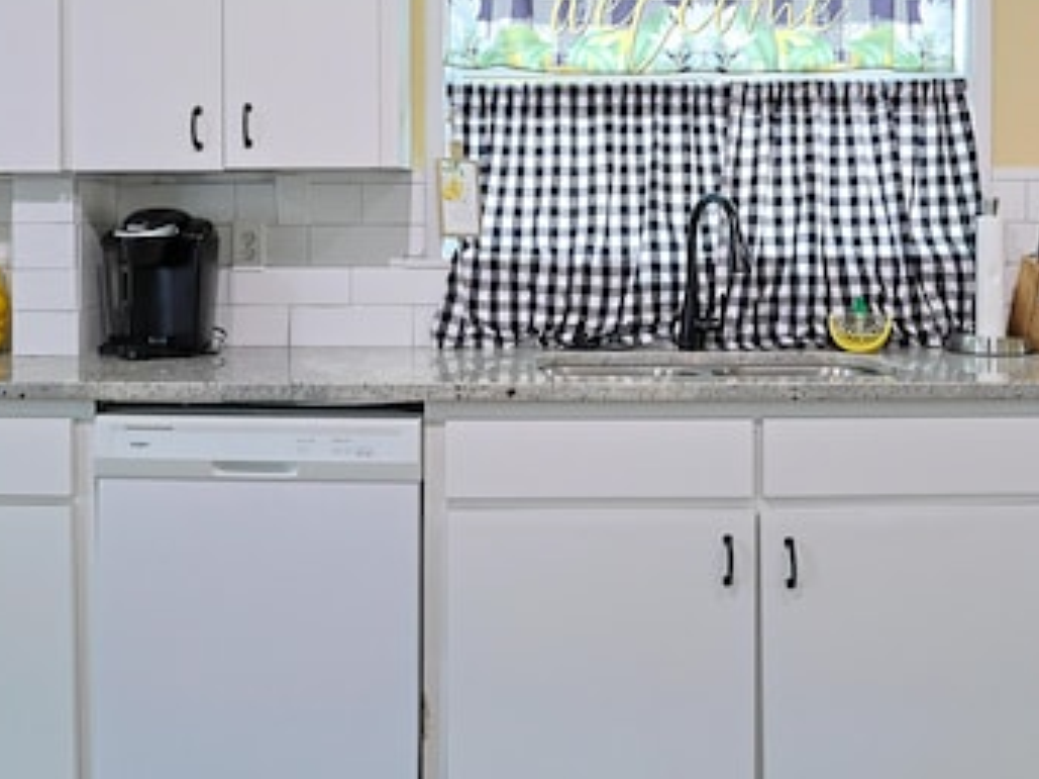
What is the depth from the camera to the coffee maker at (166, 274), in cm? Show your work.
Edges: (157, 207), (157, 358)
Physical size parallel to the image plane ≈ 33.0 cm
Apparent size = 358 - 207 = 151 px
Focal length ≈ 1300 px
Depth = focal length × physical size / apparent size = 1300 × 33.0 / 151 = 284.1 cm
